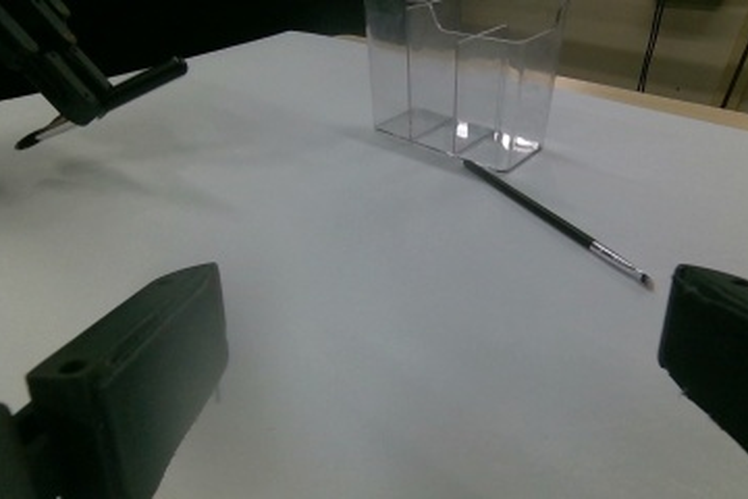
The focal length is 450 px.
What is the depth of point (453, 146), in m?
0.320
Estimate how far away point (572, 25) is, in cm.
136.7
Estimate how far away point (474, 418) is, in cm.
16.6
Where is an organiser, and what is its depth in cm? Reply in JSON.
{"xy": [464, 55], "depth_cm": 27.7}
